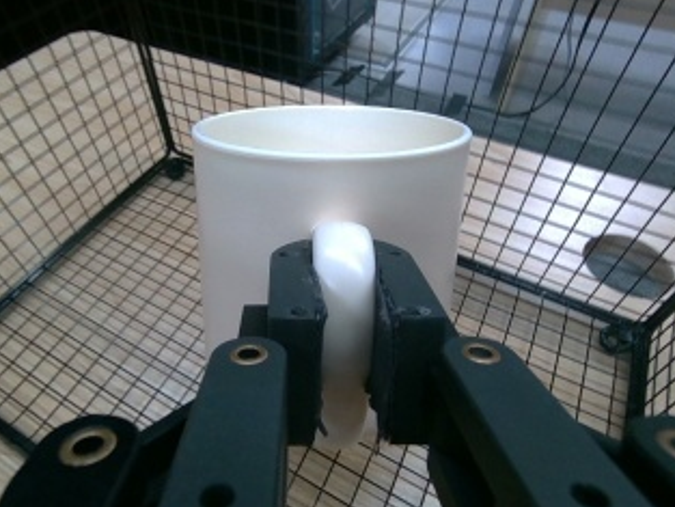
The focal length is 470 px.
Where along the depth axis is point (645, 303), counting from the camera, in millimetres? 274 millimetres.
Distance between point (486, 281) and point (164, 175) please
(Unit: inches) 9.1 inches.
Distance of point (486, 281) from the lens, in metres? 0.280 metres.
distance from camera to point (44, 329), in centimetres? 24.7 centimetres.
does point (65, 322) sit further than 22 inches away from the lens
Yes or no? No.
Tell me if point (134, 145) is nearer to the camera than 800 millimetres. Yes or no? Yes.
